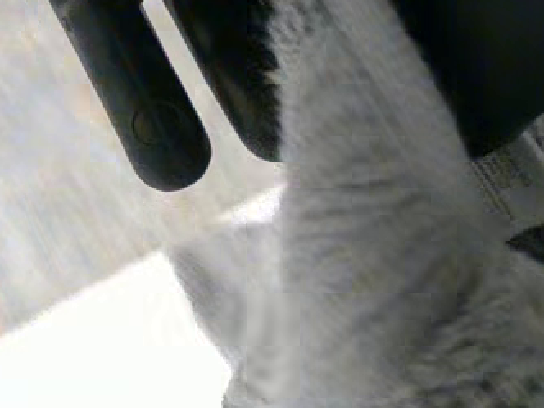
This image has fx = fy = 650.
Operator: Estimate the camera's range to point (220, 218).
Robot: 62.7 cm
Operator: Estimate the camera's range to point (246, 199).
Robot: 62.9 cm
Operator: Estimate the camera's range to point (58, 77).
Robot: 58.5 cm
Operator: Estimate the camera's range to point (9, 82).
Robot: 58.0 cm
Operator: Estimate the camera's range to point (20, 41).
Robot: 57.5 cm
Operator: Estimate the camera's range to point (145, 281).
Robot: 54.6 cm
